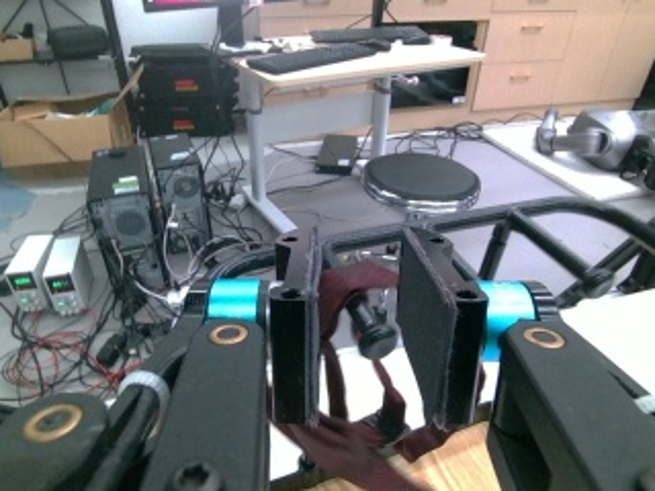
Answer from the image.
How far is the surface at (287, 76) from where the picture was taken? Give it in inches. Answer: Around 47in
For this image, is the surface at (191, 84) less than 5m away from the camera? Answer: Yes
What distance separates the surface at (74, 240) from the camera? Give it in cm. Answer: Around 145cm
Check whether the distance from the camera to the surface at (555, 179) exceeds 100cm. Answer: Yes
